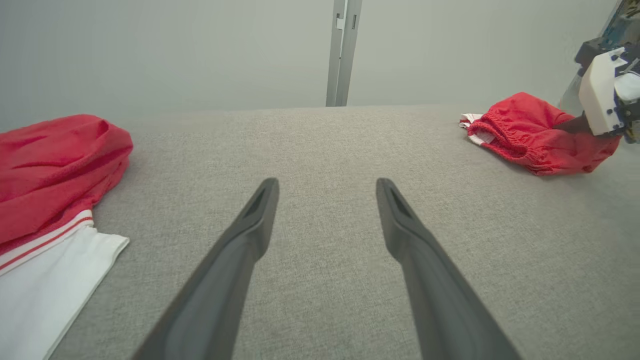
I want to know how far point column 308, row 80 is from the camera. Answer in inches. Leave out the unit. 29.0
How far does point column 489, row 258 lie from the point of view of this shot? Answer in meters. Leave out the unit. 0.211
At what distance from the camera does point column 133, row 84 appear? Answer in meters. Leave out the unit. 0.612
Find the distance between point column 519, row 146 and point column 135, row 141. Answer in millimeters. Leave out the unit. 510
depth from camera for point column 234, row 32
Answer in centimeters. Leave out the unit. 61.2
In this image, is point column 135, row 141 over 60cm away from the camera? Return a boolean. false
